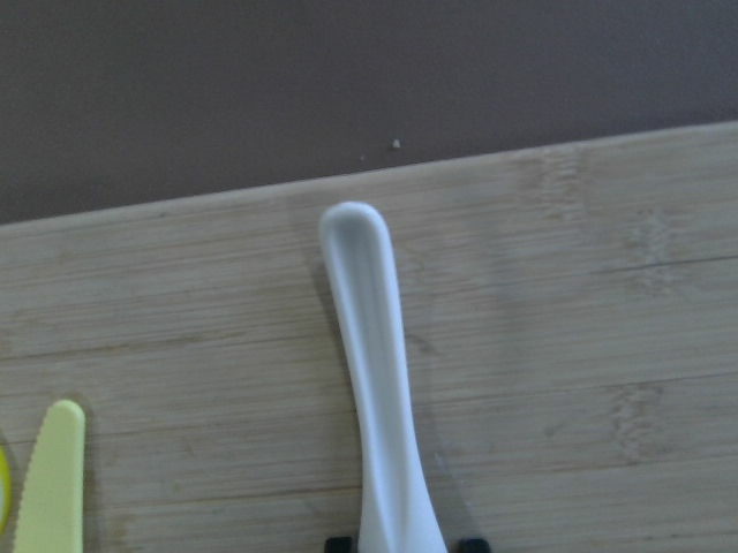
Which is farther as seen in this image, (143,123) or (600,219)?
(143,123)

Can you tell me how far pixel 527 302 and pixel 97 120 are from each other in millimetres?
138

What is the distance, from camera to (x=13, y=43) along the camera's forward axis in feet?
0.533

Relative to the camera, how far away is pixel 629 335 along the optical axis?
0.471 ft

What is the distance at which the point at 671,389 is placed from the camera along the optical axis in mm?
144

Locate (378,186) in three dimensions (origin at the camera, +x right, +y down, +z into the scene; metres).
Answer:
(0.002, -0.025, 0.144)

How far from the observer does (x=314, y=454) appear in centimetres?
15.4

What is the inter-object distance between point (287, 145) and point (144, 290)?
0.194 ft

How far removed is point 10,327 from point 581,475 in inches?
6.64

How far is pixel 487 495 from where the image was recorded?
5.97 inches

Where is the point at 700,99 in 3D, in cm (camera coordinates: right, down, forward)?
(9.2, -5.0, 14.9)

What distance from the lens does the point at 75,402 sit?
0.516 feet

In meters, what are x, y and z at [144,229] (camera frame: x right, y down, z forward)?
(-0.063, -0.014, 0.150)

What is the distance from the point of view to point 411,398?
5.91 inches

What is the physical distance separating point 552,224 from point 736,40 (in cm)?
7.3

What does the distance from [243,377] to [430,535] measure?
6.7 cm

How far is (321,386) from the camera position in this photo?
0.497 ft

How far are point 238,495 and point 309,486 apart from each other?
0.022 metres

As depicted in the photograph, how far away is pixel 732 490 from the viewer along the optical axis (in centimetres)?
14.6
